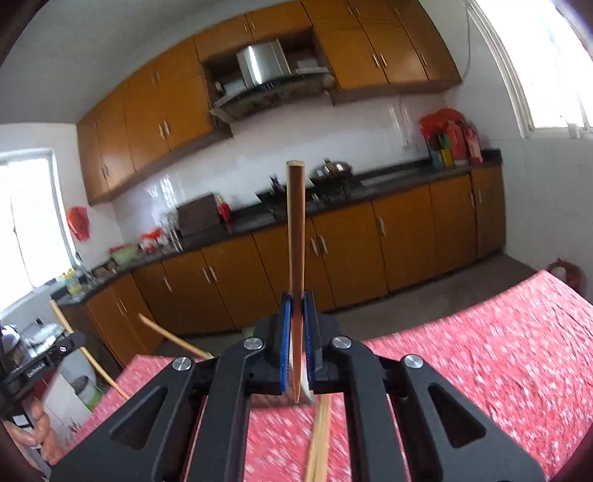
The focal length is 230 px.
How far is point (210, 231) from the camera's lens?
1.754 meters

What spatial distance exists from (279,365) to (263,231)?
138.2cm

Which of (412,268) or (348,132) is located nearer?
(412,268)

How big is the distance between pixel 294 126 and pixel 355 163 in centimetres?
60.5

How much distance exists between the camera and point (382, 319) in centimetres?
135.4

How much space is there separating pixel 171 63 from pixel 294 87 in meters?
1.098

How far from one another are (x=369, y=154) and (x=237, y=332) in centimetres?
182.3

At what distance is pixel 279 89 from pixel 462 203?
1504mm

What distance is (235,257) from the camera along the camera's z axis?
148.4 centimetres

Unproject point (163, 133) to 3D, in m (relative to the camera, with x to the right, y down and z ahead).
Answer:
(-1.045, -0.843, 1.466)

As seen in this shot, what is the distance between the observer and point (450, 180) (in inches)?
49.91

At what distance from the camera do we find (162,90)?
1358mm

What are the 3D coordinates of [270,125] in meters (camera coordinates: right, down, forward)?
(-0.224, -0.981, 1.782)

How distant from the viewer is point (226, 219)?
1.928m

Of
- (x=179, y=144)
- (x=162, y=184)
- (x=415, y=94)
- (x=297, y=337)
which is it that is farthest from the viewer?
(x=162, y=184)

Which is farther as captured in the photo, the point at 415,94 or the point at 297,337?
the point at 415,94

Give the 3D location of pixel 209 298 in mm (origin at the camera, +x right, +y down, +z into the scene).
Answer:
(-640, 421, 1592)

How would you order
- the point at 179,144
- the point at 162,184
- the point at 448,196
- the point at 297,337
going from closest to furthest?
the point at 297,337, the point at 448,196, the point at 179,144, the point at 162,184

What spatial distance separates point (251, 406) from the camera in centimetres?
33.8

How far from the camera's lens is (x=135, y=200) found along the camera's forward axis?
2.027 meters

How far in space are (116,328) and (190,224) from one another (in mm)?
1144

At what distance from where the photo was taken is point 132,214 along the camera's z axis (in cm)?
207.2

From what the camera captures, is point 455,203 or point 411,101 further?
point 411,101
